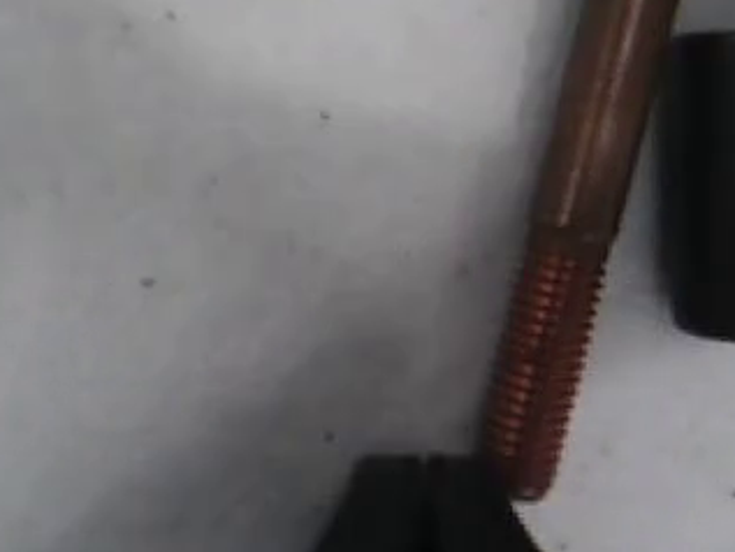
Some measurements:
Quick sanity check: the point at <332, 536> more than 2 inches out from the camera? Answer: yep
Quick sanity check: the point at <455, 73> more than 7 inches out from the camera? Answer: nope
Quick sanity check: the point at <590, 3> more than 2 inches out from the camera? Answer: yep
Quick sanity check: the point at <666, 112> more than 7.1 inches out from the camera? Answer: nope
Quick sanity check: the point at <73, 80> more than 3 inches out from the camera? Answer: yep
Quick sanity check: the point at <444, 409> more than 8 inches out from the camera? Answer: nope
